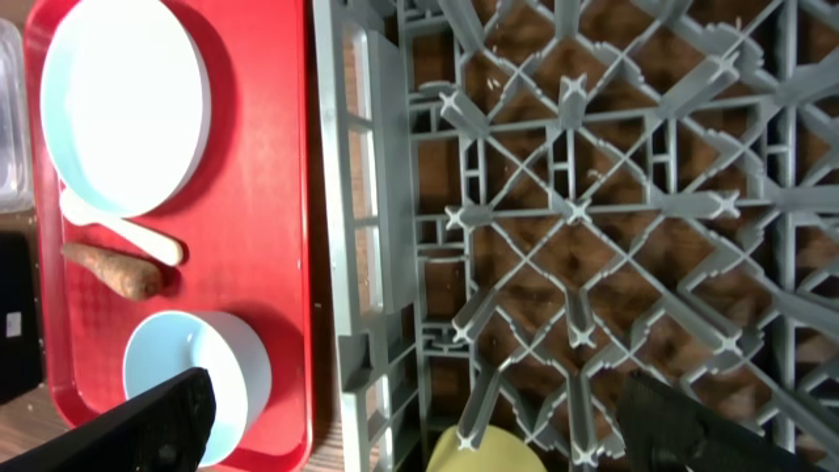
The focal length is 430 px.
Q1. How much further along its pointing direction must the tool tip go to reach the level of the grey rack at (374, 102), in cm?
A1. 16.9 centimeters

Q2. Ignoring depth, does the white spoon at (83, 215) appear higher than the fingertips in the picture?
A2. Yes

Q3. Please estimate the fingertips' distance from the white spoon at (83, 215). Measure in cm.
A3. 42.7 centimeters

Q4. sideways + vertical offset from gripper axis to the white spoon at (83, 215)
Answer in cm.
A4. Left by 30.8 centimeters, down by 7.4 centimeters

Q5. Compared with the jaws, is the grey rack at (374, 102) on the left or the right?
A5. Left

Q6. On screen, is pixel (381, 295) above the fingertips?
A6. Yes

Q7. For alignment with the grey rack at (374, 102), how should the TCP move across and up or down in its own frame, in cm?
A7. Left by 2.4 centimeters, up by 4.0 centimeters

